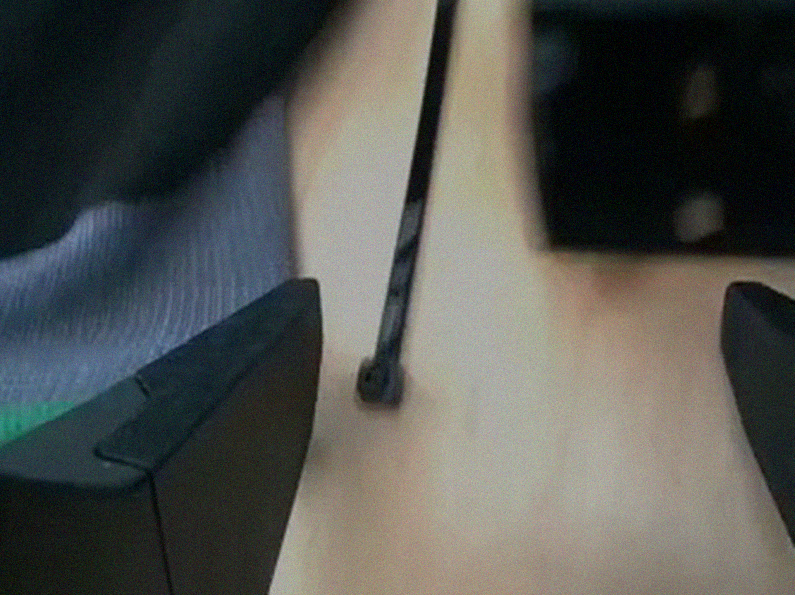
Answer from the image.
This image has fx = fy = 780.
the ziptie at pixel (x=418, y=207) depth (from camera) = 12.9 centimetres
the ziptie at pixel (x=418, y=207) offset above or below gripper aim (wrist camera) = Up by 0.9 centimetres
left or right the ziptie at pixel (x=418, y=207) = Left
